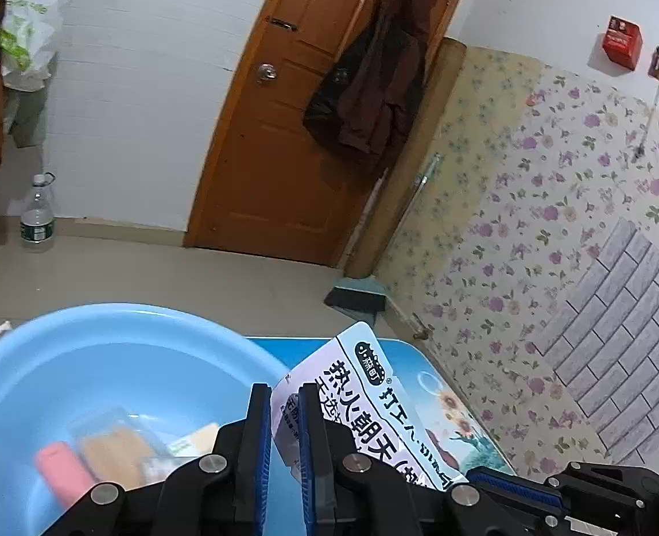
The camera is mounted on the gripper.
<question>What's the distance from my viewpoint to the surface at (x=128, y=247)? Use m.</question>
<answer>Approximately 1.41 meters.</answer>
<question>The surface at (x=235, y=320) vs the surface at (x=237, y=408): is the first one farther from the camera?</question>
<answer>yes</answer>
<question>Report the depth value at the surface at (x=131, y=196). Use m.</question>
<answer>Around 1.37 meters.</answer>
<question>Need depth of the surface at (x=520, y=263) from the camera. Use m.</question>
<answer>1.26 meters.</answer>
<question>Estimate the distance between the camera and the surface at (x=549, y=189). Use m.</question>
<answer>1.17 meters from the camera.</answer>
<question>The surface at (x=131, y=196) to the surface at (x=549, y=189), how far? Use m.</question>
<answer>Straight line: 1.75 meters.</answer>
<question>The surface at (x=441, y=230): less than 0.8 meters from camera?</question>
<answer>no</answer>
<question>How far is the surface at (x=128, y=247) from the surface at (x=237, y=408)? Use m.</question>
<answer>Looks like 1.43 meters.</answer>
